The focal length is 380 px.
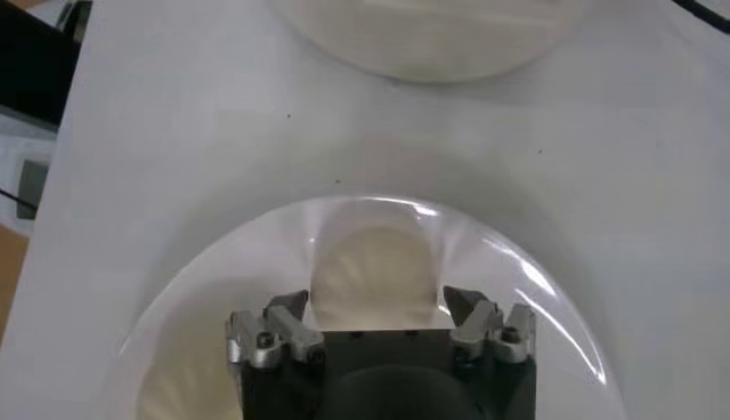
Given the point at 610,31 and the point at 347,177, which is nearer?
the point at 347,177

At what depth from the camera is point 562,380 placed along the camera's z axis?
0.24 meters

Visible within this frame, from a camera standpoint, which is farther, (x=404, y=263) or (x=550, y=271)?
(x=550, y=271)

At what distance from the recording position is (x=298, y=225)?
0.24m

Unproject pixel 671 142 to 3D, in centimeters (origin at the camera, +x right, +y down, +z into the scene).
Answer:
(23.4, -5.7, 28.7)

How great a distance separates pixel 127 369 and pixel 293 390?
5.90 inches

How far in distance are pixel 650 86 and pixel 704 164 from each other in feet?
0.24

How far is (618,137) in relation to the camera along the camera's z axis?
28.6cm

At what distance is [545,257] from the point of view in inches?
10.50

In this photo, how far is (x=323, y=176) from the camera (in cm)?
27.2

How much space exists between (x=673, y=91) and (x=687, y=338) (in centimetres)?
18.8

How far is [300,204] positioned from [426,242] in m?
0.08

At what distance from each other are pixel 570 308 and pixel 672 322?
0.09 metres

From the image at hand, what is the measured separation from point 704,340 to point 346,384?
28.0 cm

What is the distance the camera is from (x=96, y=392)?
0.24 m

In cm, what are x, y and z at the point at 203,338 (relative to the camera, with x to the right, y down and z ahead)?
(-9.8, 7.3, 22.3)

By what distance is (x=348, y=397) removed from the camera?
12.0 cm

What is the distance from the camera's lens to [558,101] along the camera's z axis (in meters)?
0.29

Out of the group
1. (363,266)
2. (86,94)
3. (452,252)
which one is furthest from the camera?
(86,94)

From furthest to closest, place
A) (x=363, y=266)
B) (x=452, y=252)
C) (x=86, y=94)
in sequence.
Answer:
(x=86, y=94), (x=452, y=252), (x=363, y=266)

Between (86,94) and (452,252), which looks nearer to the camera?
(452,252)

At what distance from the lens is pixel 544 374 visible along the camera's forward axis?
0.24m

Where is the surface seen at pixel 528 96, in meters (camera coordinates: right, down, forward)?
(0.125, -0.093, 0.289)
